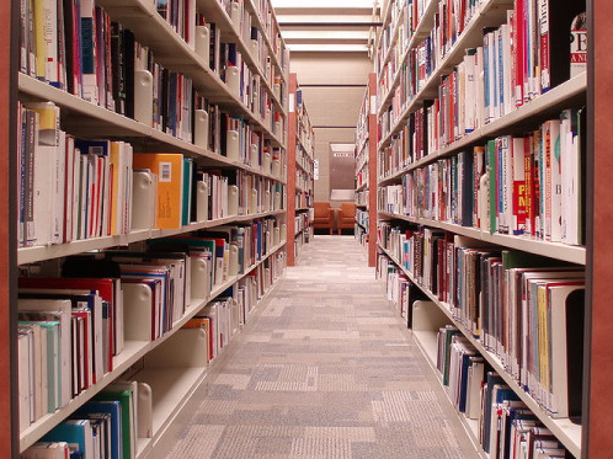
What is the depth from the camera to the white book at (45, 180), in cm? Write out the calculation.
Edges: (46, 130), (45, 244)
Actual size across the line of sight ≈ 22.6 cm
Size in pixels = √((46 − 45)² + (244 − 130)²) = 114 px
Focal length ≈ 530 px
Depth = focal length × actual size ÷ size in pixels = 530 × 22.6 ÷ 114 = 105.1 cm
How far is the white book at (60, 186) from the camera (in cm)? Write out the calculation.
Edges: (59, 130), (59, 242)
Actual size across the line of sight ≈ 23.5 cm
Size in pixels = 242 − 130 = 112 px
Depth = focal length × actual size ÷ size in pixels = 530 × 23.5 ÷ 112 = 111.2 cm
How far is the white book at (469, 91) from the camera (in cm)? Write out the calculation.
Edges: (469, 50), (469, 132)
Actual size across the line of sight ≈ 29.3 cm
Size in pixels = 132 − 50 = 82 px
Depth = focal length × actual size ÷ size in pixels = 530 × 29.3 ÷ 82 = 189.4 cm
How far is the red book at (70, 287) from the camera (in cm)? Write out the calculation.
Edges: (19, 290), (121, 290)
Actual size across the line of sight ≈ 27.3 cm
Size in pixels = 121 − 19 = 102 px
Depth = focal length × actual size ÷ size in pixels = 530 × 27.3 ÷ 102 = 141.9 cm
